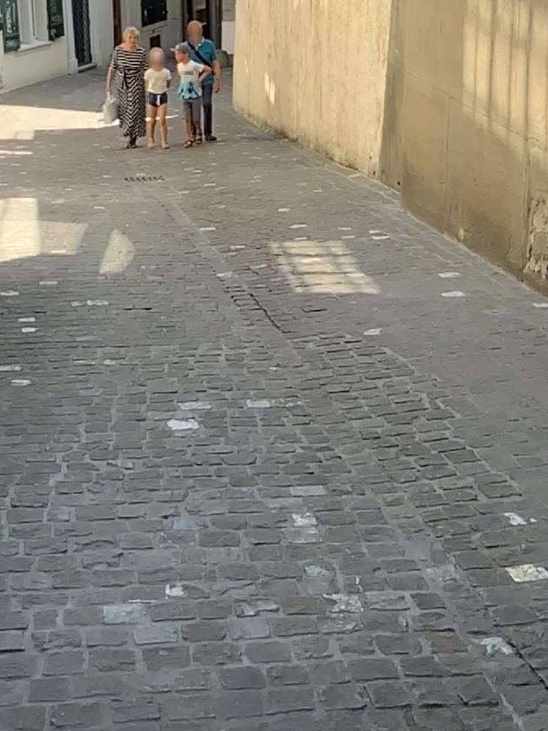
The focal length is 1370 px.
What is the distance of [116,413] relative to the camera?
4850mm

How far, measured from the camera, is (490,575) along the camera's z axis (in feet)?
11.8

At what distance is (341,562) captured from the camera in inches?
145

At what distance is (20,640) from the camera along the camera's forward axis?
10.6 ft

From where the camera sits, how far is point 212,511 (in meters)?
4.01
